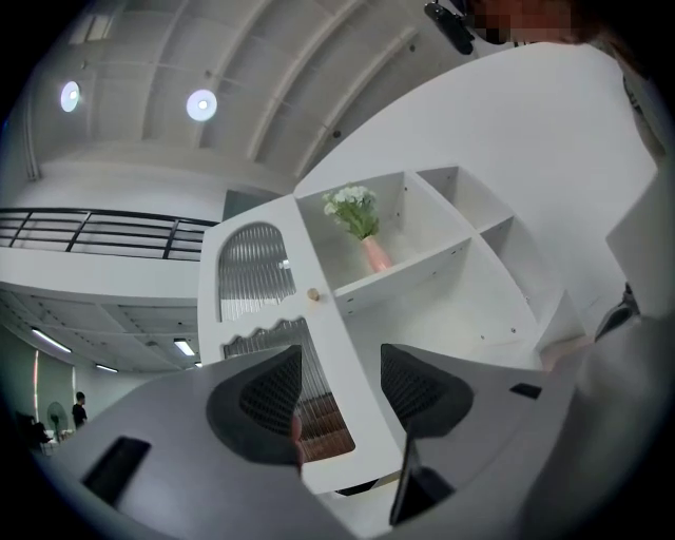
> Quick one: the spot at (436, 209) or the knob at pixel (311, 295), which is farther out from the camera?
spot at (436, 209)
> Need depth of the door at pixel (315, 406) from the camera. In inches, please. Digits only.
8.0
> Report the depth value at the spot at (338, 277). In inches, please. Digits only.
22.6
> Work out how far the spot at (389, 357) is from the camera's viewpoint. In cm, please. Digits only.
7.9
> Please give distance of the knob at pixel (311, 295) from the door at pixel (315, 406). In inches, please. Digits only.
7.2
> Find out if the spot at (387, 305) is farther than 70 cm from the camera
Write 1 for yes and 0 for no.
0
